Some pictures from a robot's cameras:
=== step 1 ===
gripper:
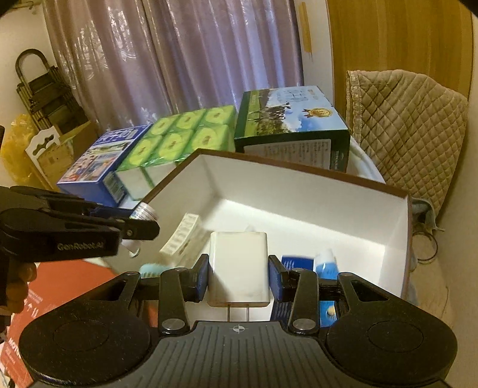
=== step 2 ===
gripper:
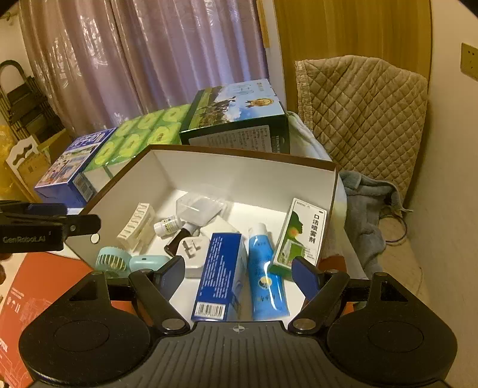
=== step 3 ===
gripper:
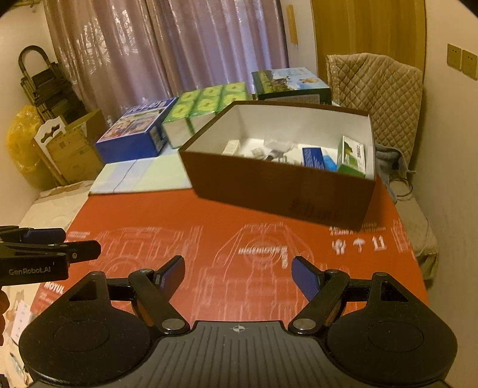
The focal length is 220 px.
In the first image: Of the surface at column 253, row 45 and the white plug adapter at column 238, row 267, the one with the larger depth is the surface at column 253, row 45.
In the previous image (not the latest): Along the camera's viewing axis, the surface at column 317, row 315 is 0.061 m out.
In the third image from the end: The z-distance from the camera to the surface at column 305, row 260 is 0.247 m.
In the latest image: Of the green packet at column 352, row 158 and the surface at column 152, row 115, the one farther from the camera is the surface at column 152, row 115.
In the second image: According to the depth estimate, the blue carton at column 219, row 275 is 0.241 m from the camera.
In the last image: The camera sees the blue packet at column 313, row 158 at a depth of 0.391 m.
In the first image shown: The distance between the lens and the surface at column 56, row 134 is 1.154 m.
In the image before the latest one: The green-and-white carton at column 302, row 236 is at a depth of 0.286 m.
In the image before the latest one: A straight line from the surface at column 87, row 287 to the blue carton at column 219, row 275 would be 0.182 m long.
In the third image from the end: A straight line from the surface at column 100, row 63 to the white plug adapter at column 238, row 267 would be 1.828 m long.
